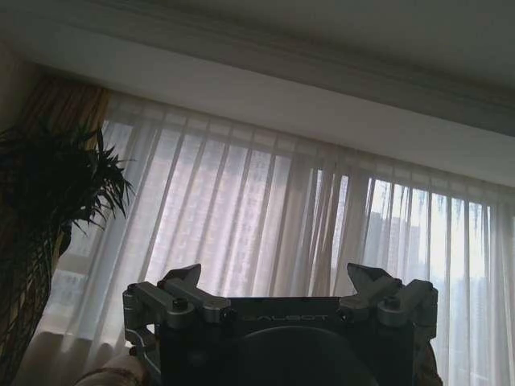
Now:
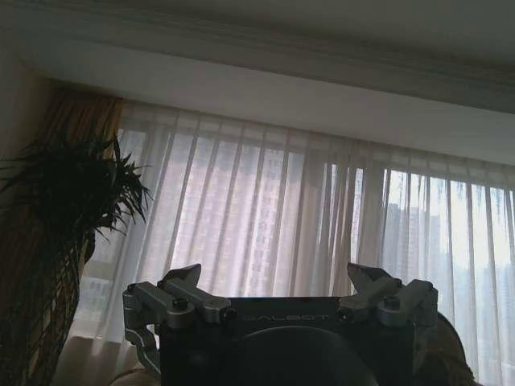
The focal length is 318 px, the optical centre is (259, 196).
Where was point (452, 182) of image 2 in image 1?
[433, 195]
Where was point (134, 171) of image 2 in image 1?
[117, 164]
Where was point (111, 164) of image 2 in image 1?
[92, 155]
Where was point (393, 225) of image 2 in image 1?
[374, 234]
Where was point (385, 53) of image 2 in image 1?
[376, 63]
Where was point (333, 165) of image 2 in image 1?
[319, 170]
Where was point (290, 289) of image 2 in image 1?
[270, 291]
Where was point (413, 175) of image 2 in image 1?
[396, 186]
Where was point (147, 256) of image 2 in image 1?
[126, 251]
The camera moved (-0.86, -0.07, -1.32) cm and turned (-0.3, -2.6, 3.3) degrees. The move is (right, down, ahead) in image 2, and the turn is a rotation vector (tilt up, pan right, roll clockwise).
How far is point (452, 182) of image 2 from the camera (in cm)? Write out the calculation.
Same point in image 1: (433, 195)
Lens distortion: small
Corrected for the turn = (433, 195) rotated by (0.3, 2.6, -3.3) degrees = (452, 183)
Parallax in y = 183 - 182 = 1 px, too small to triangulate
Depth ≈ 272.8 cm
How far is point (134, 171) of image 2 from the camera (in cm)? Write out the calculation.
Same point in image 1: (117, 164)
Lens distortion: small
Corrected for the turn = (117, 164) rotated by (0.3, 2.6, -3.3) degrees = (132, 171)
Parallax in x = 132 - 134 = -2 px, too small to triangulate
Depth ≈ 250.2 cm
